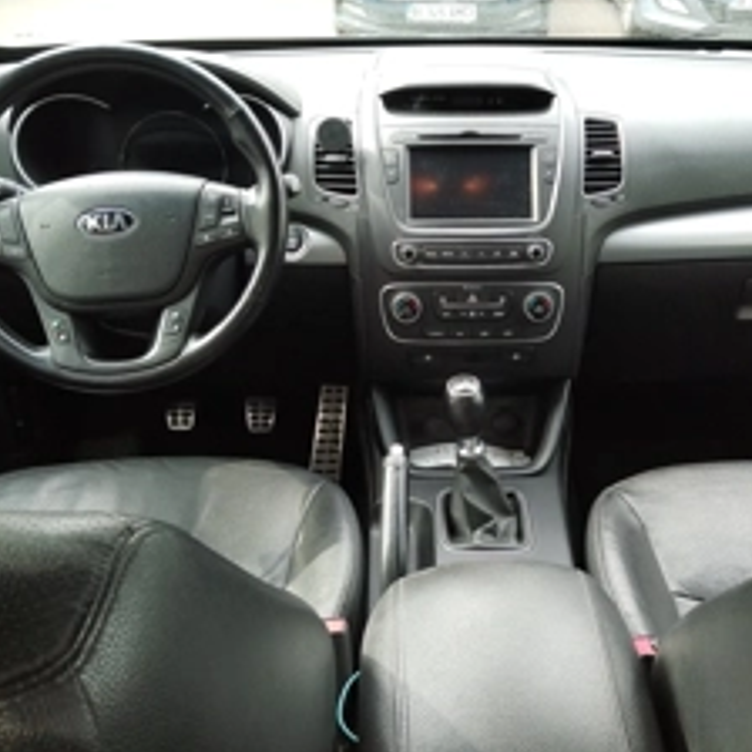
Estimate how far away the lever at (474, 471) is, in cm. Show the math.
Endpoints: (478, 378), (482, 545)
Physical size ≈ 18.4 cm
Size in pixels = √((482 - 478)² + (545 - 378)²) = 167 px
Focal length ≈ 1010 px
Depth = focal length × physical size / size in pixels = 1010 × 18.4 / 167 = 111.3 cm
